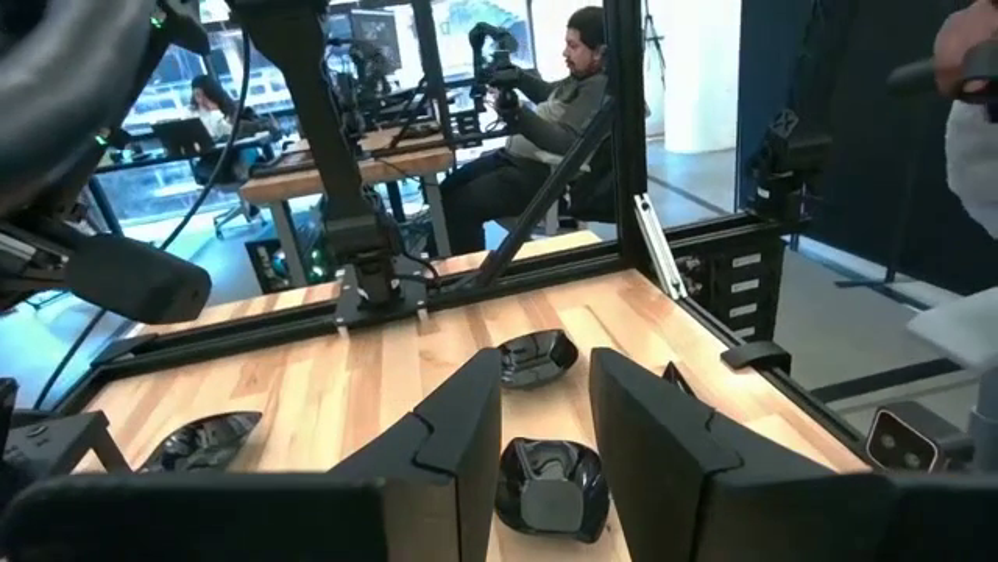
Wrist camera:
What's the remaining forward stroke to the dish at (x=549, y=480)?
The forward distance from the fingertips along the tool axis to the dish at (x=549, y=480) is 8.0 in.
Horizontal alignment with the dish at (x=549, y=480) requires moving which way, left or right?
In the photo, the dish at (x=549, y=480) is found to the right of the gripper.
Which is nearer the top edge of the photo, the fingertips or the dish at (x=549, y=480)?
The fingertips are closer to the top edge than the dish at (x=549, y=480).
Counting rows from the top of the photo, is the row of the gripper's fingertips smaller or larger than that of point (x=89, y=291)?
The row number is larger for the gripper's fingertips.
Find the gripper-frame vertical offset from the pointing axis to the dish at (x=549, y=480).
The gripper's vertical error to the dish at (x=549, y=480), expressed in its own frame, is 8.1 in down.
